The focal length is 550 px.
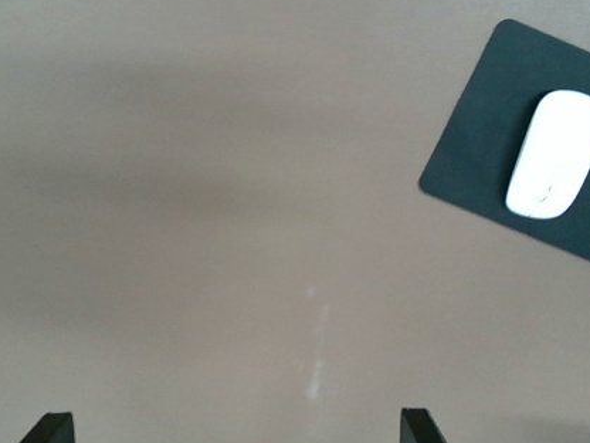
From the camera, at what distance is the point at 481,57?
0.461m

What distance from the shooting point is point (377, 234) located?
1.733 feet

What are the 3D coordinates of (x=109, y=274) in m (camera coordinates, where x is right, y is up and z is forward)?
(-0.195, -0.056, 0.571)

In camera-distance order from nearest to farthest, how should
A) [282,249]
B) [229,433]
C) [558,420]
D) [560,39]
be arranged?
[560,39] → [282,249] → [558,420] → [229,433]

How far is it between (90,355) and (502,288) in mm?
446

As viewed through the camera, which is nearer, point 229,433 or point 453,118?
point 453,118

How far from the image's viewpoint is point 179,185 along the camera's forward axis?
0.527m

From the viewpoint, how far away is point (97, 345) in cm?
60.7

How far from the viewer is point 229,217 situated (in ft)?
1.755

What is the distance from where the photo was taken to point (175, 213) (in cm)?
53.8

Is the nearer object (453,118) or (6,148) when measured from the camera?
(453,118)

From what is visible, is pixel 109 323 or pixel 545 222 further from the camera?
pixel 109 323

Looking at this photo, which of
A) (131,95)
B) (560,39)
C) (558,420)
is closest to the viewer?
(560,39)

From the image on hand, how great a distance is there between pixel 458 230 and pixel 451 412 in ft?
0.694

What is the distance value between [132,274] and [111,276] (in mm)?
24

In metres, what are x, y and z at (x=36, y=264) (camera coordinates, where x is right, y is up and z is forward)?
(-0.276, -0.046, 0.575)

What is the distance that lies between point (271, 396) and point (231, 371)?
0.175ft

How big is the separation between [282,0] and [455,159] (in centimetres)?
20.5

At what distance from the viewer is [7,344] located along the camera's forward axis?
617 millimetres

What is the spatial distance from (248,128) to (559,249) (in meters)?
0.309

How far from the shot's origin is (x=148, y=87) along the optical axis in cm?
49.4

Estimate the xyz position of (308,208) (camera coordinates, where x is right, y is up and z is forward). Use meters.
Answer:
(0.012, 0.013, 0.524)

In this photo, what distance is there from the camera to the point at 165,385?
2.030 feet
